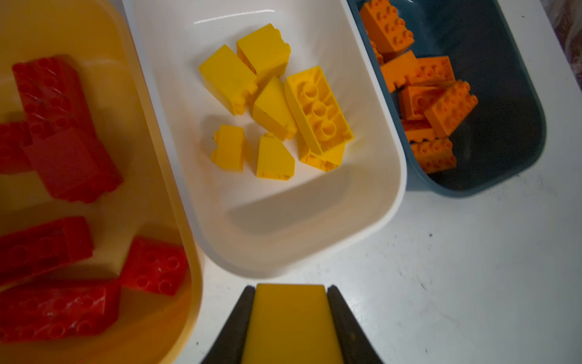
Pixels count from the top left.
Prompt: what's the in-plane offset to the yellow-orange tray near (172, 188) from the tool tip's line
A) left 7.2cm and up 2.6cm
B) right 7.2cm and down 2.6cm
C) right 7.2cm and up 2.6cm
D) left 7.2cm and down 2.6cm
Response: A

Prompt: what's the in-plane offset to the white tray near (381, 164) from the tool tip's line
A) right 7.9cm and up 1.9cm
B) left 7.9cm and up 1.9cm
Response: A

Prompt: What's the straight-line gap from fingertip to the yellow lego near (291, 321)?
A) 3.7cm
B) 1.9cm
C) 7.2cm
Response: B

